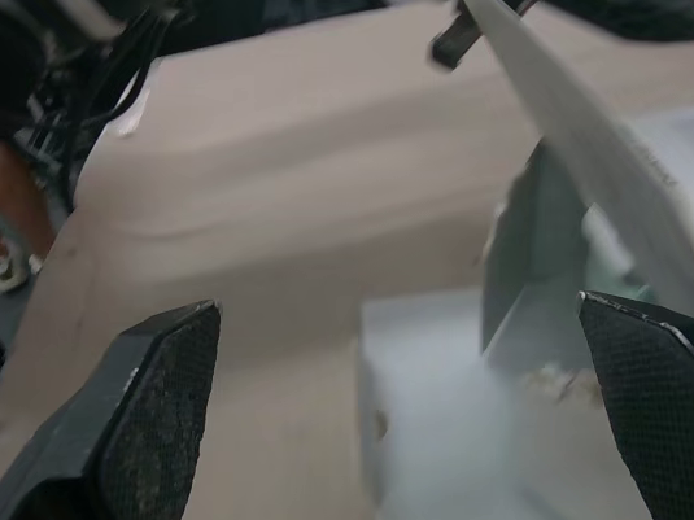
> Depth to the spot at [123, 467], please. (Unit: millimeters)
60
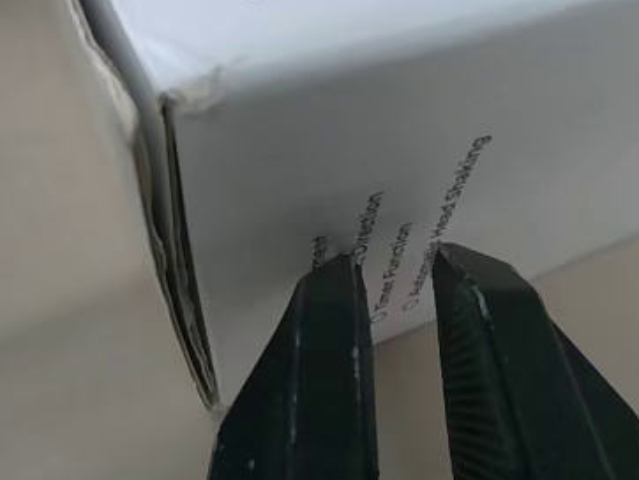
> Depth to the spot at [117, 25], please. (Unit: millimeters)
69
